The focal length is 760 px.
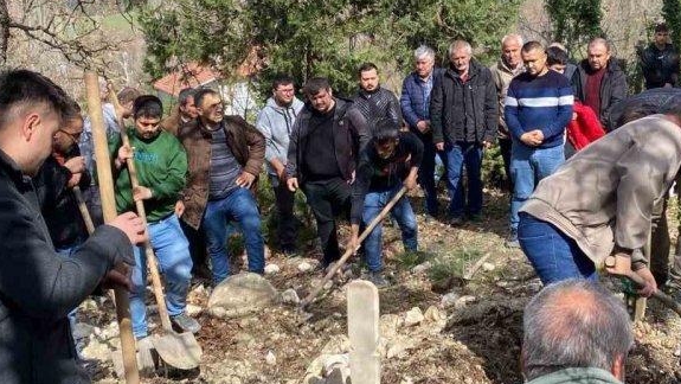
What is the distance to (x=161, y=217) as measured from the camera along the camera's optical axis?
5352mm

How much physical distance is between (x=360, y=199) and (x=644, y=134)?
10.9 feet

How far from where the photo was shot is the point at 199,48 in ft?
34.0

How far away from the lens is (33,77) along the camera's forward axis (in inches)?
98.8

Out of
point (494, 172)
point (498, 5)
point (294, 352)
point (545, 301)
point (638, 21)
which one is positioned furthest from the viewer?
point (638, 21)

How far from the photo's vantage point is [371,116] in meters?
7.22

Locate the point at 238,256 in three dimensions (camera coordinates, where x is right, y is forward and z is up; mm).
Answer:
(-1030, 7947, -650)

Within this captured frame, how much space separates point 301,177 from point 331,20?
406 centimetres

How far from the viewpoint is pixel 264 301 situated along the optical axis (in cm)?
616

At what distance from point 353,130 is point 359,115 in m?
0.15

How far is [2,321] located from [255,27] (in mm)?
8211

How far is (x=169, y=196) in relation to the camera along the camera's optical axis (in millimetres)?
5297

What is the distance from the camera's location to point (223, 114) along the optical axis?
6.52m

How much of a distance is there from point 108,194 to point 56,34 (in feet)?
6.90

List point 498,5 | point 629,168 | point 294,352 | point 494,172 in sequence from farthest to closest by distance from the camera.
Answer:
point 498,5 → point 494,172 → point 294,352 → point 629,168

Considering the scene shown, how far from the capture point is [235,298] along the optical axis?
6088mm

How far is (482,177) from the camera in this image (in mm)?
9426

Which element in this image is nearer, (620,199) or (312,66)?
(620,199)

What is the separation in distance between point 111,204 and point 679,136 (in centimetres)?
264

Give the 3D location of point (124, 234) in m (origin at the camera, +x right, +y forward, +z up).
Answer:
(-0.74, 2.72, -0.14)

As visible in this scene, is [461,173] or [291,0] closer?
[461,173]

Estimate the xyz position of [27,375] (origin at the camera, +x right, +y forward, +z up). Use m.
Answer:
(-0.97, 2.50, -0.57)

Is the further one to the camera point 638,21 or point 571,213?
point 638,21
